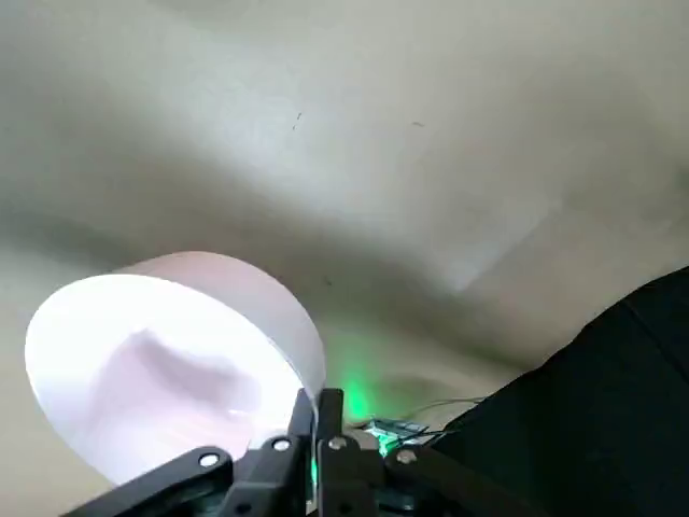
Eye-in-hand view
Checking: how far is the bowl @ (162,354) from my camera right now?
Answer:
7.8 inches
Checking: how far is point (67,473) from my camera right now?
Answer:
27.2 inches
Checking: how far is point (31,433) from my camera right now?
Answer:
23.0 inches
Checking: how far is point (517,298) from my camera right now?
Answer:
23.6 inches
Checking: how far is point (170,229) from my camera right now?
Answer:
15.6 inches
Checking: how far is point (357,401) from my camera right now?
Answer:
28.4 inches
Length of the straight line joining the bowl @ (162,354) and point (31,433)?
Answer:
22.1 inches
